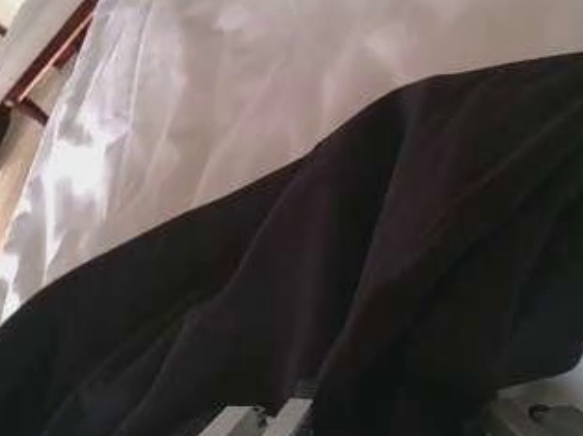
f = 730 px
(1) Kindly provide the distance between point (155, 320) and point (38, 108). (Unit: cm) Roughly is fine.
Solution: 390
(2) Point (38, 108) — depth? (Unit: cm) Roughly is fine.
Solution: 396
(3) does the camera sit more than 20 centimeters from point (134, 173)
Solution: yes
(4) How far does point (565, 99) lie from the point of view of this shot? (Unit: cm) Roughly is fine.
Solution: 20
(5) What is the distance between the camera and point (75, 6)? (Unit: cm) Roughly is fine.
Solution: 336
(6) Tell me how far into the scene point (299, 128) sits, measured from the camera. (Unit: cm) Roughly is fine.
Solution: 37
